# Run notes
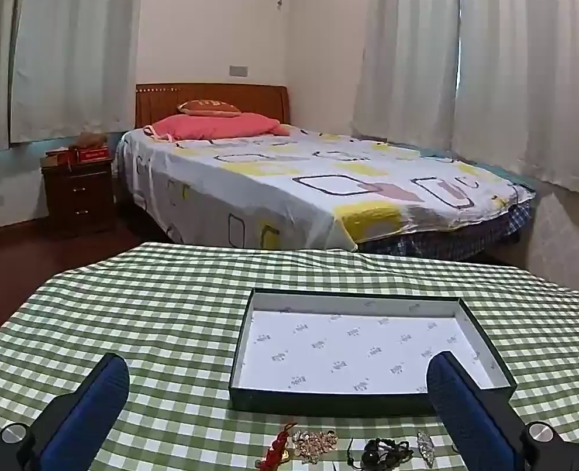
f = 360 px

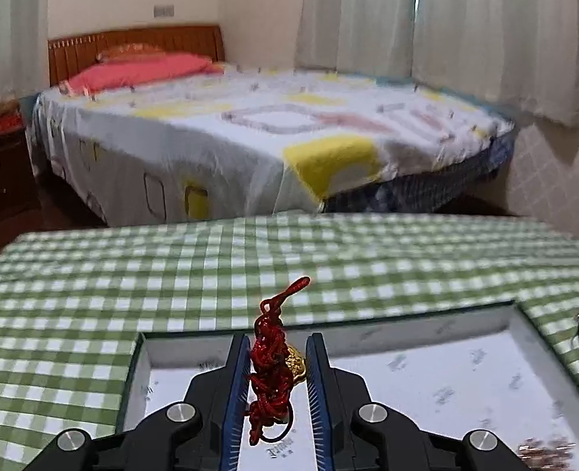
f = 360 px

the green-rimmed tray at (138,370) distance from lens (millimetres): 222
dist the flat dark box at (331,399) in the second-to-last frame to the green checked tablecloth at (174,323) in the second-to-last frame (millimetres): 256
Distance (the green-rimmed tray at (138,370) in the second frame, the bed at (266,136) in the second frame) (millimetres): 465
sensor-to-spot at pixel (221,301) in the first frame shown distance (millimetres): 548
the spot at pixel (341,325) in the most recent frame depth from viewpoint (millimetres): 265
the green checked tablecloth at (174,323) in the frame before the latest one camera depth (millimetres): 480
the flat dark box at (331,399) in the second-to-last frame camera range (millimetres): 331
